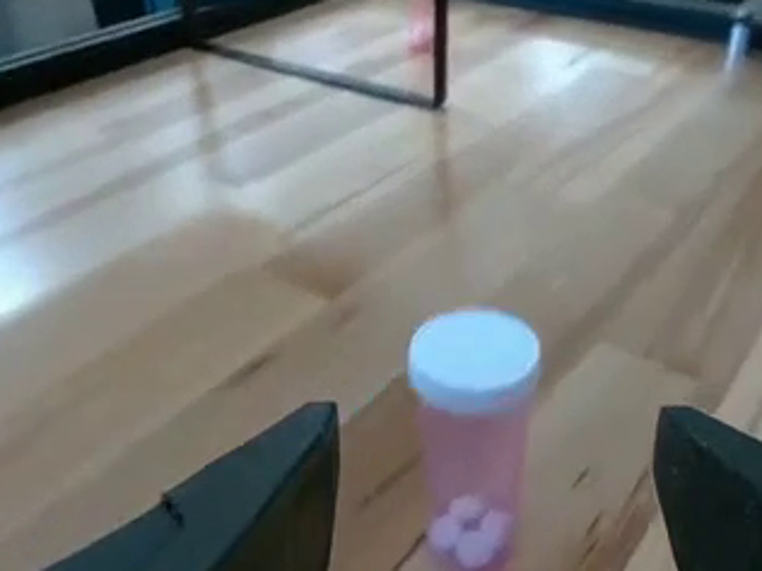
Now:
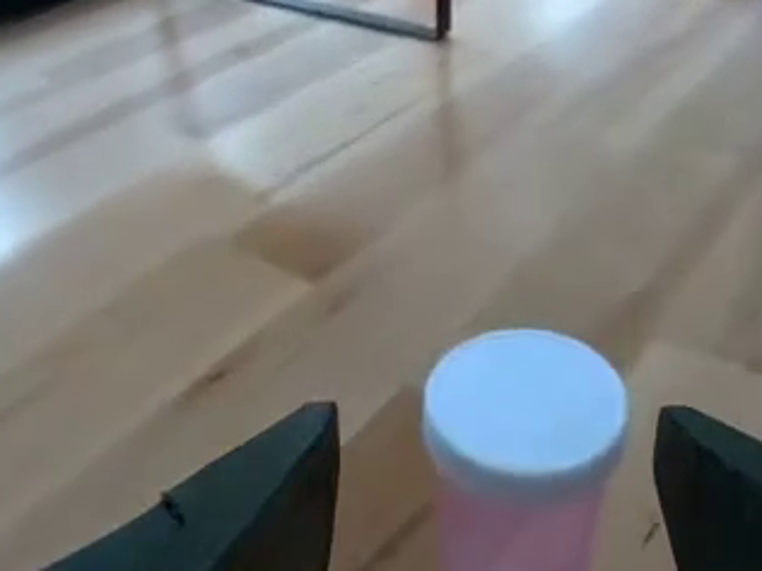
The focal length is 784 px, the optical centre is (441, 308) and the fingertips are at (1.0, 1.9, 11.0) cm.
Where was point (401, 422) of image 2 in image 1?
[393, 402]
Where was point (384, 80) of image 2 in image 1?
[389, 141]
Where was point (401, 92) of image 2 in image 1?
[404, 151]
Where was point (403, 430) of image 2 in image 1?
[395, 407]
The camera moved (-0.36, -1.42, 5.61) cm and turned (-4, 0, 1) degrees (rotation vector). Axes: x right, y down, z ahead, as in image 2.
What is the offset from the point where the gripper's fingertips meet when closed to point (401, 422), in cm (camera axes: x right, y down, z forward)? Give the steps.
In image 1: (393, 402)
Lens distortion: small
With the camera's turn undone = (393, 402) rotated by (4, 0, -1) degrees = (394, 348)
Disparity in y = 348 - 422 = -74 px
Pixels from centre = 348 - 308 = 40 px
Depth = (focal length * move down - pixels from centre * move ahead) / disparity = (784 * (-1.42) - 40 * 5.61) / (-74) = (-1113.28 - 224.4) / (-74) = -1337.68 / (-74) = 18.1 cm
Right of the camera = (x - centre x) * depth / focal length = (401 - 441) * 18.1 / 784 = -0.9 cm
Down from the camera = (y - centre y) * depth / focal length = (422 - 308) * 18.1 / 784 = 2.6 cm
Offset = (right, down, depth) - fingertips = (-0.9, 2.6, 18.1) - (1.0, 1.9, 11.0) = (-1.9, 0.7, 7.1) cm
Between the fingers? no
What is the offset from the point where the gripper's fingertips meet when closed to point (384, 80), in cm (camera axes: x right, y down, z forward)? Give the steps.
In image 1: (389, 141)
Lens distortion: small
With the camera's turn undone = (389, 141) rotated by (4, 0, -1) degrees = (385, 84)
Disparity in y = 84 - 80 = 4 px, too small to triangulate
Depth by eye ~ 32.7 cm
Right of the camera = (x - centre x) * depth / focal length = (384 - 441) * 32.7 / 784 = -2.4 cm
Down from the camera = (y - centre y) * depth / focal length = (80 - 308) * 32.7 / 784 = -9.5 cm
Offset = (right, down, depth) - fingertips = (-2.4, -9.5, 32.7) - (1.0, 1.9, 11.0) = (-3.4, -11.4, 21.7) cm
Between the fingers? no
